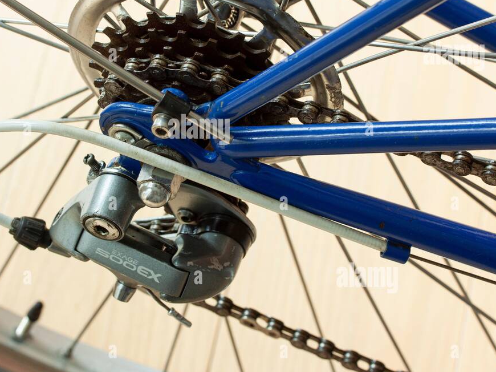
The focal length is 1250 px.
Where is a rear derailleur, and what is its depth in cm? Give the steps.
Position in the image: (149, 244)
Edges: (16, 219), (247, 249)
Apparent size = √((247 − 16)² + (249 − 219)²) = 233 px
Actual size ≈ 9.5 cm
Distance = focal length × actual size / apparent size = 1250 × 9.5 / 233 = 51.0 cm
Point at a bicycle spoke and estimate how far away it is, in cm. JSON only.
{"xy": [416, 206], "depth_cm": 59.7}
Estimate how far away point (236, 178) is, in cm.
49.8
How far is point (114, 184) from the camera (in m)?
0.503
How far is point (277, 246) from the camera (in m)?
0.788
